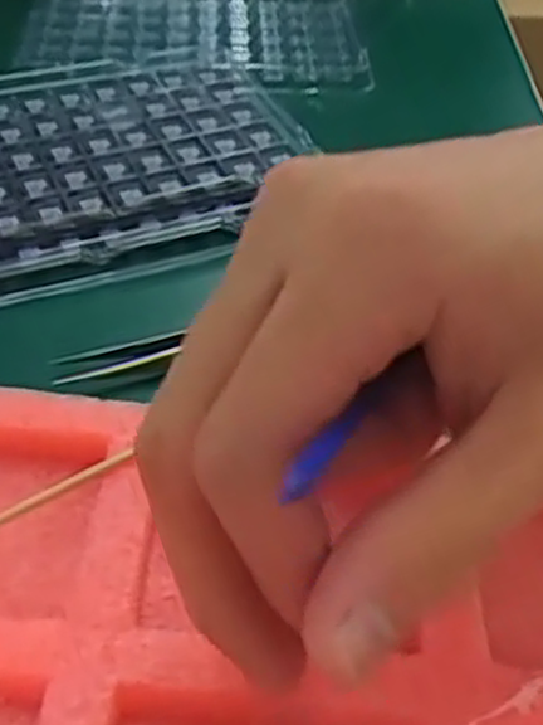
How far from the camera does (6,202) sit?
355 millimetres

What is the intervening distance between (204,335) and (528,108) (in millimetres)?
352

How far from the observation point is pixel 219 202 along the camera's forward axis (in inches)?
14.04

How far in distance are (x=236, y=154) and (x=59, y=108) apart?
0.080 m

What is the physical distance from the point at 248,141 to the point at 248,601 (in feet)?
0.820

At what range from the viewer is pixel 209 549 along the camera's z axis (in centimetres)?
17.4

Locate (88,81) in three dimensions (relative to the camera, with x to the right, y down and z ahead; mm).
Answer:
(-78, -120, 421)

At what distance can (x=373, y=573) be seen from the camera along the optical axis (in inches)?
6.24

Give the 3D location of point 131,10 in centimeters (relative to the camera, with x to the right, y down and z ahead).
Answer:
(-7.3, -18.2, 51.5)

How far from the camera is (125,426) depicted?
0.824ft

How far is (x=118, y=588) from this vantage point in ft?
0.712

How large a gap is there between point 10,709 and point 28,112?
0.873 ft

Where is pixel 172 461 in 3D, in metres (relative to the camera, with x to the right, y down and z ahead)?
(-0.017, 0.017, 0.170)

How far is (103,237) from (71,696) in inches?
7.32

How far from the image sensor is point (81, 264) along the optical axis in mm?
339

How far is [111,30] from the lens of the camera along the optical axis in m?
0.498

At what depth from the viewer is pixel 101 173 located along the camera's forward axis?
37.0 cm

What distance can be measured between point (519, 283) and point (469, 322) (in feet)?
0.034
